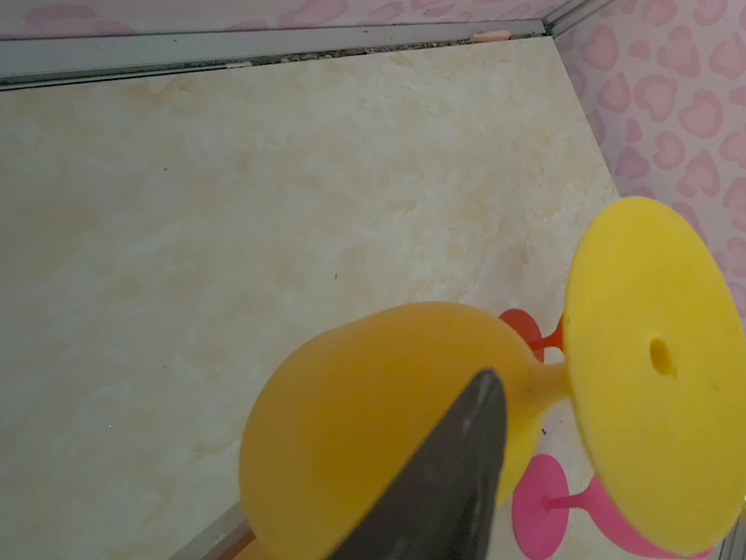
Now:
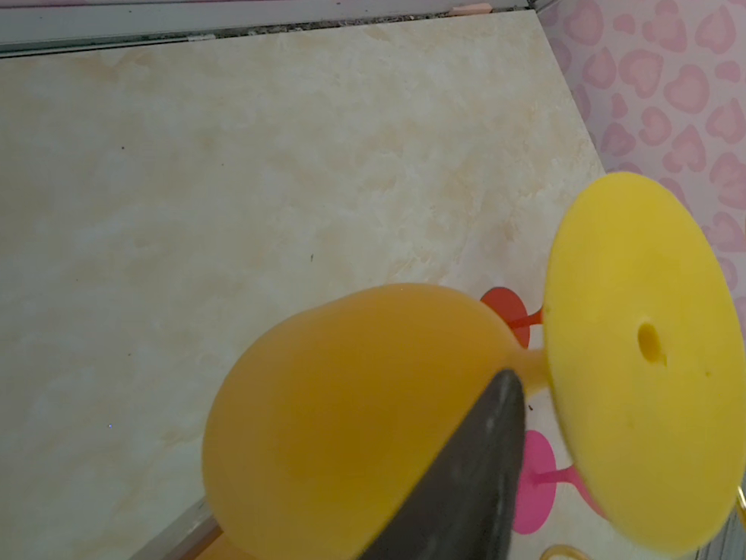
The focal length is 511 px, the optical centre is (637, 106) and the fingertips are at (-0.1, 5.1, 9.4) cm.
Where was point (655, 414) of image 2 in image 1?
[669, 422]
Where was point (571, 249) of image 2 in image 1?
[587, 268]
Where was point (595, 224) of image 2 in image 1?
[610, 244]
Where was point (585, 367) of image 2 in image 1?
[598, 377]
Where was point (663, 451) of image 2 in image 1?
[676, 457]
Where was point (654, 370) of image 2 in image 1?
[665, 382]
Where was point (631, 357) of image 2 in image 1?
[643, 370]
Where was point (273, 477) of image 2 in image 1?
[310, 481]
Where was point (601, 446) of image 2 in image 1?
[613, 449]
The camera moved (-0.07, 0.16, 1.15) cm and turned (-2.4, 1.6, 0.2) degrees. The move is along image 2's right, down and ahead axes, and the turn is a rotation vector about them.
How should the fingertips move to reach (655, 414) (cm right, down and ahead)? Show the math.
Same point in image 1: (669, 422)
Lens distortion: small, but non-square pixels can throw off triangulation
Estimated depth ≈ 11.1 cm
Right of the camera ≈ 0.4 cm
Down from the camera ≈ 6.2 cm
Offset = (right, down, depth) − fingertips = (0.4, 6.2, 11.1) − (-0.1, 5.1, 9.4) = (0.5, 1.1, 1.7) cm
Between the fingers? maybe
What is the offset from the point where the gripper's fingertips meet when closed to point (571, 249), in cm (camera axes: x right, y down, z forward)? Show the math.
Same point in image 1: (587, 268)
Lens distortion: small
Corrected for the turn = (587, 268) rotated by (2.4, -1.6, -0.2) degrees = (574, 245)
Shift in y = 245 − 249 = -4 px, too small to triangulate
Estimated depth ≈ 10.9 cm
Right of the camera ≈ -1.4 cm
Down from the camera ≈ 2.8 cm
Offset = (right, down, depth) − fingertips = (-1.4, 2.8, 10.9) − (-0.1, 5.1, 9.4) = (-1.3, -2.3, 1.5) cm
Between the fingers? no
